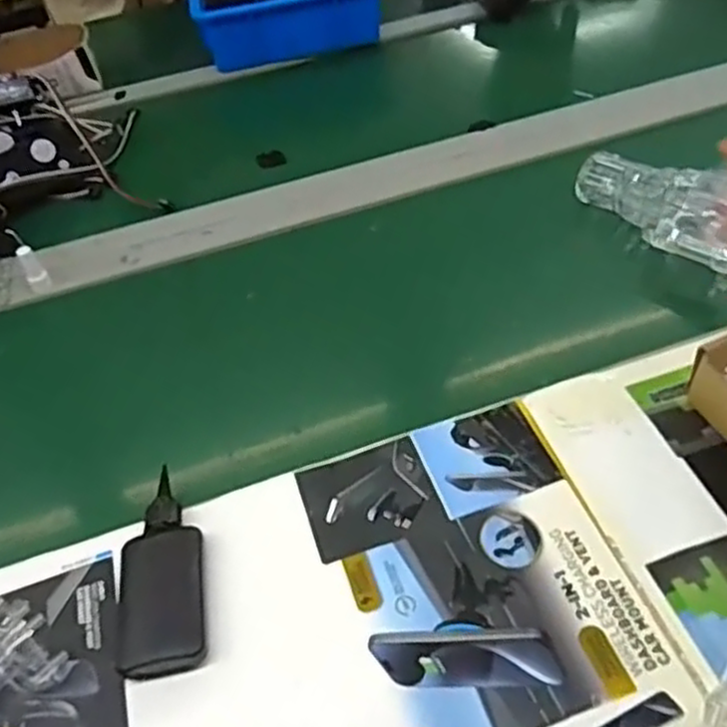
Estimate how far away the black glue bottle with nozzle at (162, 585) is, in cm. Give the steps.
Edges: (163, 466), (163, 676)
True span ≈ 14.3 cm
Apparent span = 676 − 466 = 210 px
Focal length ≈ 730 px
Depth = focal length × true span / apparent span = 730 × 14.3 / 210 = 49.7 cm
